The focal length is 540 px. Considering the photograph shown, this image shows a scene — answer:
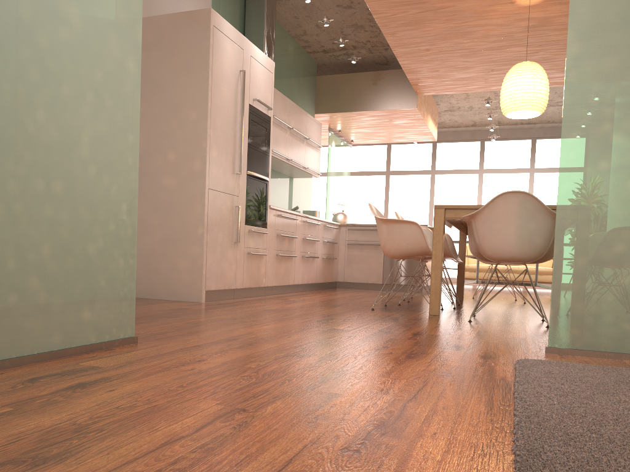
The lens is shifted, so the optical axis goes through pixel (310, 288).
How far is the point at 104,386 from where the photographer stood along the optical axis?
147 centimetres

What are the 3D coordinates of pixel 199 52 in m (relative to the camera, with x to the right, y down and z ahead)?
(-0.87, -1.84, 4.22)

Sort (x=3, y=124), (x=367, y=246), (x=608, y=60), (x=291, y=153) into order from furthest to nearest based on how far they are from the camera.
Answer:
(x=367, y=246) > (x=291, y=153) > (x=608, y=60) > (x=3, y=124)

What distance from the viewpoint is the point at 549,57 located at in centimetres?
619

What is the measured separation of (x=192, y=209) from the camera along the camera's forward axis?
169 inches

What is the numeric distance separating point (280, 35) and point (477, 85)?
2684mm

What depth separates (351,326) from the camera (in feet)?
10.1

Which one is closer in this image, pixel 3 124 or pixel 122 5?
pixel 3 124

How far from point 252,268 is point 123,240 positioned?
2.96 m

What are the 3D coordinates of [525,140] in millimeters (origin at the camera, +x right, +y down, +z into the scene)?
(4489, -3111, 11382)

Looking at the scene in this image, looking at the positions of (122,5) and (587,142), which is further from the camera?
(587,142)

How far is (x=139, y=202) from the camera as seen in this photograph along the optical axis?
4463 millimetres

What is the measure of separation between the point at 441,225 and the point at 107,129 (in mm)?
2589

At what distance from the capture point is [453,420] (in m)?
1.29

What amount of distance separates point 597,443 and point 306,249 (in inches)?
211

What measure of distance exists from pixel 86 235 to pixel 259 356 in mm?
757

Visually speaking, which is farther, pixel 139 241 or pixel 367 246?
pixel 367 246

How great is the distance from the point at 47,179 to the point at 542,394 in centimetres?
165

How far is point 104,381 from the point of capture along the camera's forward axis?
1.53m

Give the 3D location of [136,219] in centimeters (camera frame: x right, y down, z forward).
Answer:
(-70, -28, 218)

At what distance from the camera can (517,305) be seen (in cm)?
545

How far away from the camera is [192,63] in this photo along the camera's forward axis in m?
4.25

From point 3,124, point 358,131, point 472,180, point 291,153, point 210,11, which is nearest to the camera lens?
point 3,124
